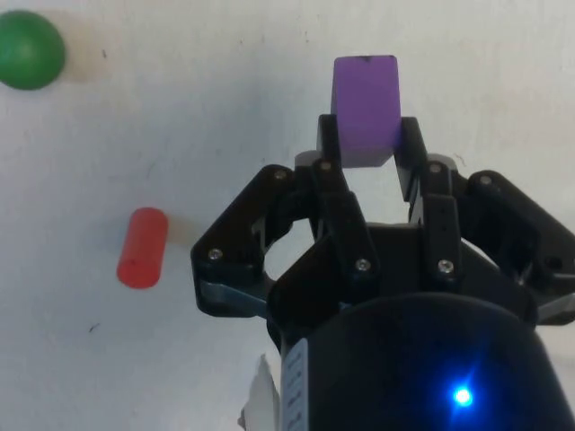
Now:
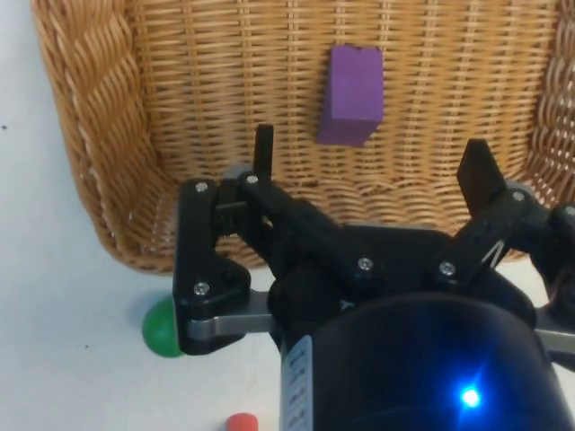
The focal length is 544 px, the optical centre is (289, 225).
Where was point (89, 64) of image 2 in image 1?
out of view
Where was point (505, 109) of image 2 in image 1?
out of view
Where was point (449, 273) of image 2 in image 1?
moved
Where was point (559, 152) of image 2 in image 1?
out of view
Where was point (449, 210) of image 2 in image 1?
out of view
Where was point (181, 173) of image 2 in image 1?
out of view
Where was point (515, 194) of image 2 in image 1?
moved
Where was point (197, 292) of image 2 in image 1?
moved
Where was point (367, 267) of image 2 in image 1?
moved
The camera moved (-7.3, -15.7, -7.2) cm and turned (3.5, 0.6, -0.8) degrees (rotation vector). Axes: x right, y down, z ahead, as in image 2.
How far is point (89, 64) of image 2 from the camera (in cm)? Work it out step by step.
Same point in image 1: out of view, so can't triangulate
Depth by eye ≈ 25.5 cm
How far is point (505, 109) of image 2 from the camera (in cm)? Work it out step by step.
Same point in image 1: out of view, so can't triangulate
Depth by eye ≈ 33.9 cm
